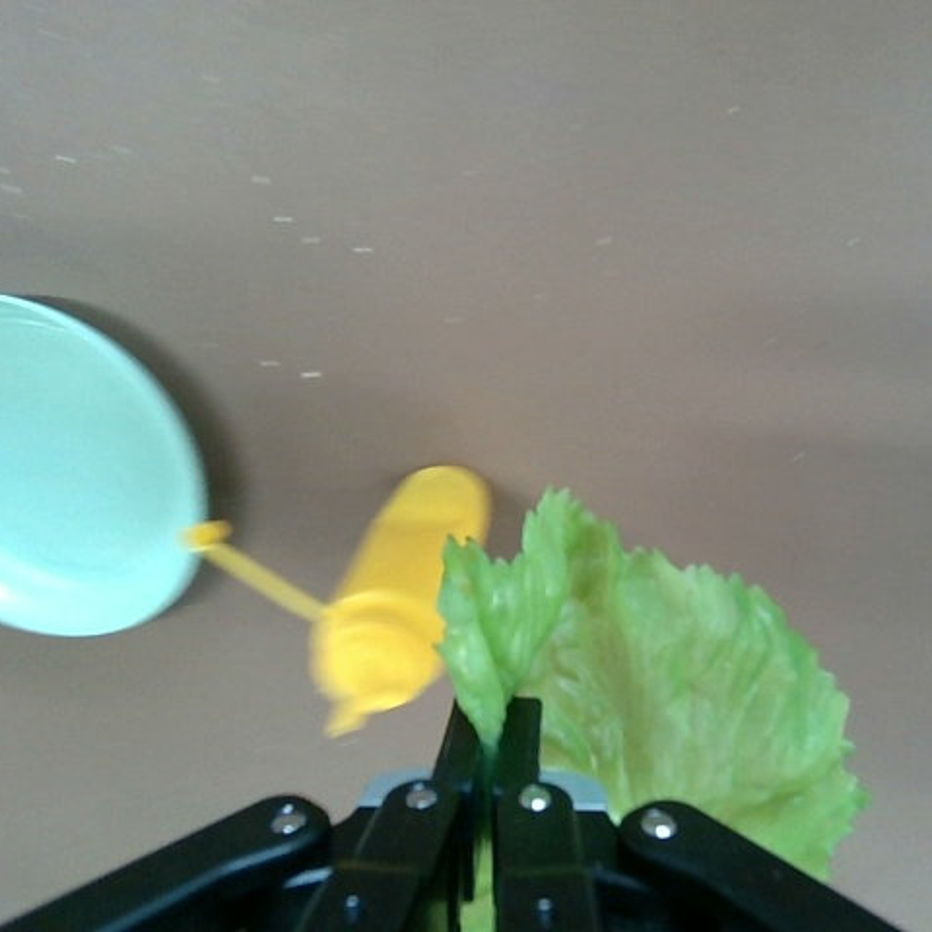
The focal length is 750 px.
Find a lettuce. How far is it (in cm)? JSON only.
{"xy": [672, 678], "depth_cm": 16.3}
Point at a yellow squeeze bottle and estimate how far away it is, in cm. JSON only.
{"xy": [379, 630], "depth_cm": 26.3}
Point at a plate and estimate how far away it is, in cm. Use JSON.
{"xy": [65, 474], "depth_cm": 42.2}
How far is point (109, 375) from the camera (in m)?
0.392
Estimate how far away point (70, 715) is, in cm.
49.9
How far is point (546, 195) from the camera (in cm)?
34.7
